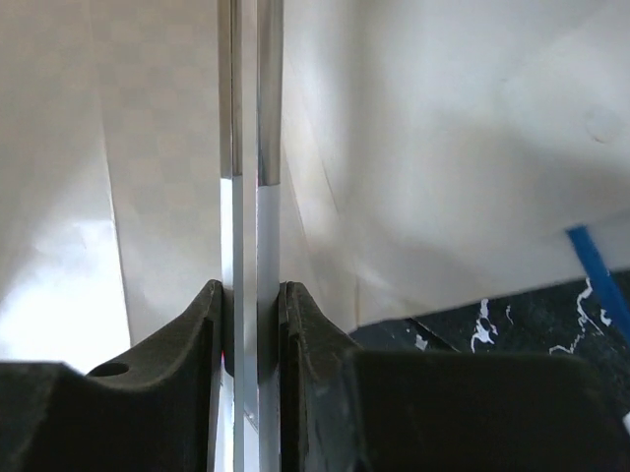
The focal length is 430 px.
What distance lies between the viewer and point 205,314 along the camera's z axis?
105 mm

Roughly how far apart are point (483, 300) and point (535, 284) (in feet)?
0.100

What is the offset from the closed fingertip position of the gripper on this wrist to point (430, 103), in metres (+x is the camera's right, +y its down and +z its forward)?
(0.067, -0.072, 0.028)

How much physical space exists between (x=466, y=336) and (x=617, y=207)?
10.5 centimetres

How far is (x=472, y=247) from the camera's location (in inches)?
7.72

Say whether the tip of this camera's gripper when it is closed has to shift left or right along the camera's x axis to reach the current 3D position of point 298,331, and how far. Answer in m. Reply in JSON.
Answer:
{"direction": "right", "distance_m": 0.017}

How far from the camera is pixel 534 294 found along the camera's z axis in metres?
0.183

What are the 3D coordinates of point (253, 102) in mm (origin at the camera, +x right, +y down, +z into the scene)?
(-15, -33, 105)

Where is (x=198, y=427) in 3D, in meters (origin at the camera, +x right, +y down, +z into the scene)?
(-0.021, 0.035, 0.075)

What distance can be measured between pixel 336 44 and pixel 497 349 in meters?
0.160

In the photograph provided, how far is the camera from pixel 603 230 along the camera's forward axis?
0.150 meters

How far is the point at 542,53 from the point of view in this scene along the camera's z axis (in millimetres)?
142

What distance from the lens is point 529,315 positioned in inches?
7.45

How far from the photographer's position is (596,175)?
0.145 meters

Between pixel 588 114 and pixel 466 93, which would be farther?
pixel 466 93

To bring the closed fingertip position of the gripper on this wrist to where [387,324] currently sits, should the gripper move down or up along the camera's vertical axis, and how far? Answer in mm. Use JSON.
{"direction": "down", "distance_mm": 41}

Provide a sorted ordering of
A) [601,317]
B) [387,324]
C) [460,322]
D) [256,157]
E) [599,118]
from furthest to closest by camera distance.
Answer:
[387,324]
[460,322]
[601,317]
[599,118]
[256,157]

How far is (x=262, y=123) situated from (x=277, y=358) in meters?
0.064

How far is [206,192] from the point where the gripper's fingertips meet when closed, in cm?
6.7

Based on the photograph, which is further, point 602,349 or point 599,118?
point 602,349

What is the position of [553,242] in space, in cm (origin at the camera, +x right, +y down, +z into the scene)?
(8.9, 0.2, 16.6)

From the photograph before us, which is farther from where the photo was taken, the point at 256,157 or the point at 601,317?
the point at 601,317

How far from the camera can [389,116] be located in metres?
0.188

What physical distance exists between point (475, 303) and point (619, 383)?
6.1 centimetres

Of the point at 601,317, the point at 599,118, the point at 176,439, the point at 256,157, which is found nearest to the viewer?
the point at 176,439

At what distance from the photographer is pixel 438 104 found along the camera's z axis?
17.4cm

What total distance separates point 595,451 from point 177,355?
0.218 ft
